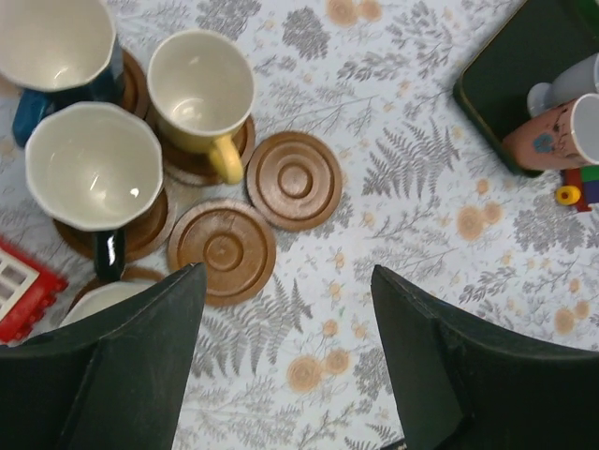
the cup at (92, 155) horizontal offset from tool tip	5.4 inches left.
fingertips to the cup at (92, 155) along approach axis	4.5 inches.
